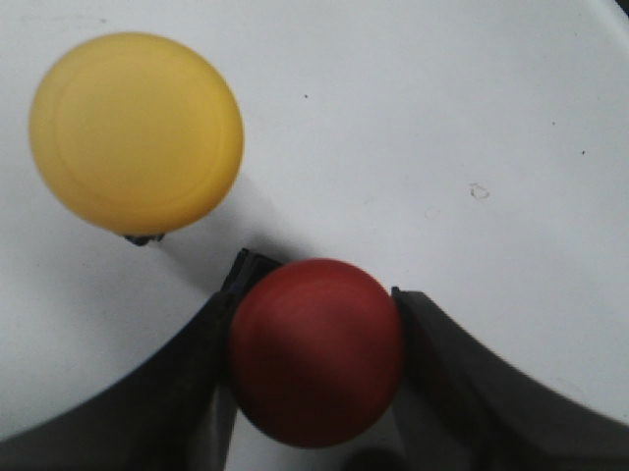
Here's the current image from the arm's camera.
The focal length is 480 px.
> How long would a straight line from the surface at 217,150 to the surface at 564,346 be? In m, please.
0.183 m
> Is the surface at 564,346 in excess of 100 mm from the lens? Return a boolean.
True
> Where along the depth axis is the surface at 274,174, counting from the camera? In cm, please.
17.4 cm
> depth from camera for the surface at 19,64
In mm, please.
152 mm
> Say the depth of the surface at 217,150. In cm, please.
9.5 cm
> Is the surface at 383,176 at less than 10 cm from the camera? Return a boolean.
False
